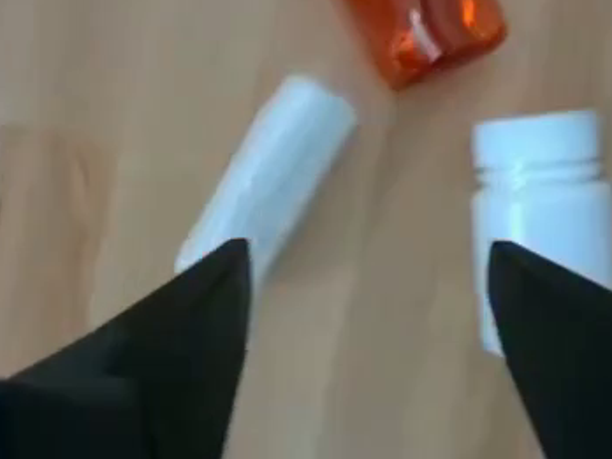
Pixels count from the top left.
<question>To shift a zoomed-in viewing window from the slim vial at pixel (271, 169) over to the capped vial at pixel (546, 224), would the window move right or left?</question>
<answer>right</answer>
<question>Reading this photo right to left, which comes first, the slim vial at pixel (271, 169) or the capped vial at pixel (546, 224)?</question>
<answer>the capped vial</answer>
